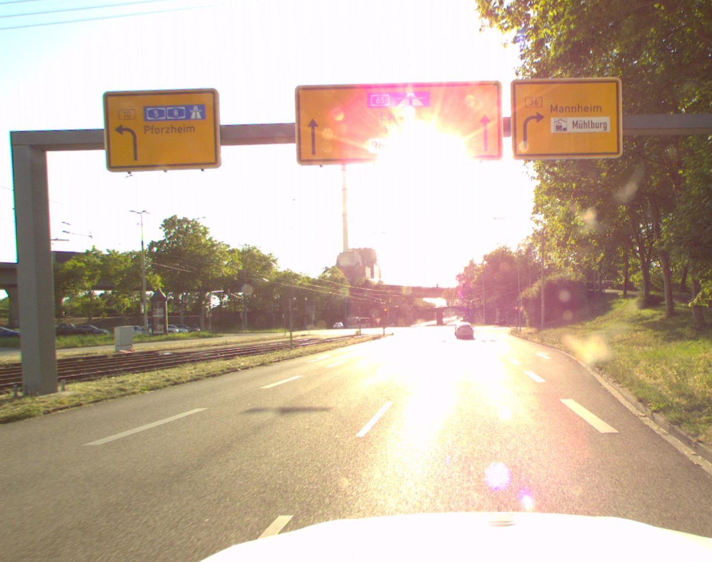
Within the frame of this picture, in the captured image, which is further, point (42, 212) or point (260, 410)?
point (42, 212)

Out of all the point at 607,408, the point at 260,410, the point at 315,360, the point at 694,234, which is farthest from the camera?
the point at 315,360

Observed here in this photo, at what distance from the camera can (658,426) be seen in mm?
6292

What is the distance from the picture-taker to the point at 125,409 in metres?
11.3

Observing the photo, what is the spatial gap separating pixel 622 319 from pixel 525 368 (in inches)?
987

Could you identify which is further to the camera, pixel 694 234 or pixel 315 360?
pixel 315 360

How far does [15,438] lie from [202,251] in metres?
78.5

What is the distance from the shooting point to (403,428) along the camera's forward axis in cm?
721

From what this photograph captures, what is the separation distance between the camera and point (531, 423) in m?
6.89

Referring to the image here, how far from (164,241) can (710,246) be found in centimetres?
7968

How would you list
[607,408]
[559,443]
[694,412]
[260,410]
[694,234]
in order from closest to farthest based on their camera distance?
[559,443]
[694,412]
[607,408]
[260,410]
[694,234]

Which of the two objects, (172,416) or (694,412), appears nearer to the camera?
(694,412)

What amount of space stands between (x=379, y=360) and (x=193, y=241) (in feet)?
218

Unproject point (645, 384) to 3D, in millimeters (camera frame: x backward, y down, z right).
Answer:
(-8287, 1877, 5357)

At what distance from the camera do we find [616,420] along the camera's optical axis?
6823 mm

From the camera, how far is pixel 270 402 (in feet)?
34.7

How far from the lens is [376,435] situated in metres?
6.77

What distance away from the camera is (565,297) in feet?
182

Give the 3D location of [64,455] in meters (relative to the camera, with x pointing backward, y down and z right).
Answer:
(-7.17, 2.22, -3.54)

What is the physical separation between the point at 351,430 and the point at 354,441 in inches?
30.0

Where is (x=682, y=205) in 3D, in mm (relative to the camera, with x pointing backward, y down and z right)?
(-12593, -2155, 9108)

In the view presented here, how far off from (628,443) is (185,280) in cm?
8142

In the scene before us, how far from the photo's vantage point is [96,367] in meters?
25.0
